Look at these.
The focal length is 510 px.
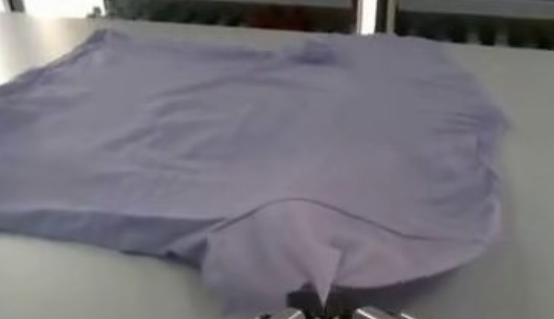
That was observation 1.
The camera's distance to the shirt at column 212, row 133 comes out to 51 cm.
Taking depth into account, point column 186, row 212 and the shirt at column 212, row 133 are 13 cm apart.
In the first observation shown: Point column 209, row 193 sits 42 cm from the camera.
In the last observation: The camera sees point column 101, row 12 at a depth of 167 cm.
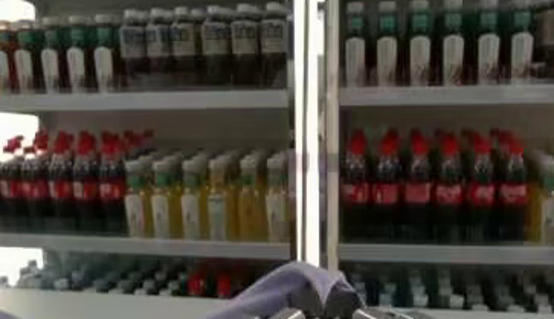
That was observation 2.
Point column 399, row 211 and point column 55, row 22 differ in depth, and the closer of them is point column 399, row 211.
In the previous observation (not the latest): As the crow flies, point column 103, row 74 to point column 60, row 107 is 10 cm.
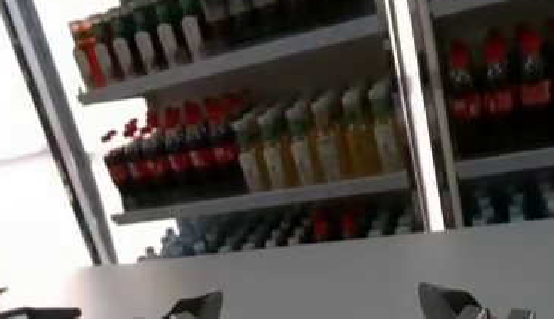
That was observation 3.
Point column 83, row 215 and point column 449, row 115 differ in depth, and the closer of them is point column 449, row 115.
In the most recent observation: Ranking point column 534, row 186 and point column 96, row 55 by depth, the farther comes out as point column 96, row 55.
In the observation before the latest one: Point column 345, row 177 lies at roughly 118 cm from the camera.
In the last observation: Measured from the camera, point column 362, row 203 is 139 cm away.
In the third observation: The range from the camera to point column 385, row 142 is 118 cm.
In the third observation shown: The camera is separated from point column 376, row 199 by 141 cm.
